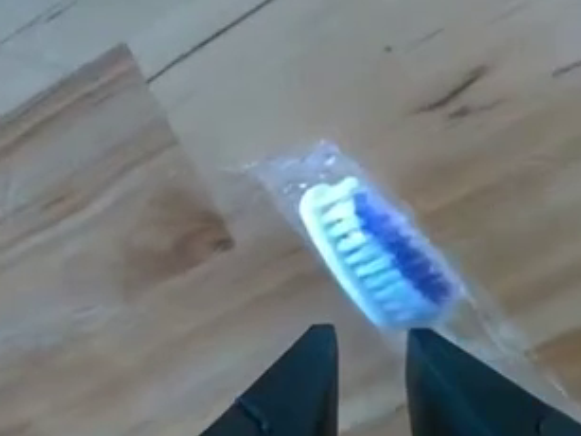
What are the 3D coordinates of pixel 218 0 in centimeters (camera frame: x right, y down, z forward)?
(-1.3, -4.0, 11.6)

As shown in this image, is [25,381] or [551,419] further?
[25,381]

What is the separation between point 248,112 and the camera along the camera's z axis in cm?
11.9

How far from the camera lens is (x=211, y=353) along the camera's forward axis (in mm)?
128

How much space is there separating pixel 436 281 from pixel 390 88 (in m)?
0.037

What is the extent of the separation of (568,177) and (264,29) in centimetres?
6.4

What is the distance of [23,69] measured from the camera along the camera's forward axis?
0.120 meters

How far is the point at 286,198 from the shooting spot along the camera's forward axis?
0.397 ft

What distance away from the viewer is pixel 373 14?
114 millimetres

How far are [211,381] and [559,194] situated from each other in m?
0.080

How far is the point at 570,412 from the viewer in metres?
0.124

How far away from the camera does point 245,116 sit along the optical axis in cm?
11.9

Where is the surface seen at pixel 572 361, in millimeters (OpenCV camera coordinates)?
(58, 29, 122)

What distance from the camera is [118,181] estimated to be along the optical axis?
123 mm

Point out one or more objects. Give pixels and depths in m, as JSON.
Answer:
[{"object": "wrapped toothbrush", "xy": [375, 260], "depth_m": 0.111}]

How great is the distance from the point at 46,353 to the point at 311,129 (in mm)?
73

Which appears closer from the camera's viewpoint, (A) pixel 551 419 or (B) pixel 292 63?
(A) pixel 551 419
